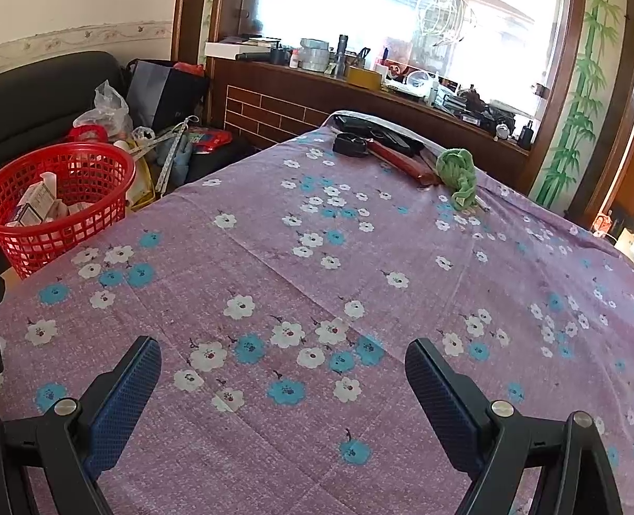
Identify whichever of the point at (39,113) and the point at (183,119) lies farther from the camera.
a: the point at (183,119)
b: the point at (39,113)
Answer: a
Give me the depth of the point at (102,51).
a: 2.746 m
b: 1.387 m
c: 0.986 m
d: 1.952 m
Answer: c
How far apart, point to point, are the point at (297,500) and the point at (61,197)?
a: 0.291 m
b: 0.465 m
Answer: b
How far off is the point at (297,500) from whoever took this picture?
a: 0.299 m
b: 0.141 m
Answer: b
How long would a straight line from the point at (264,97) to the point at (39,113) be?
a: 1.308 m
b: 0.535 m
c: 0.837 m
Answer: c
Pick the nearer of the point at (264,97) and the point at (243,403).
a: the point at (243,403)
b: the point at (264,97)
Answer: a
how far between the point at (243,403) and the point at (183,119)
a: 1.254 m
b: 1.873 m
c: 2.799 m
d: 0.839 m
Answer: a
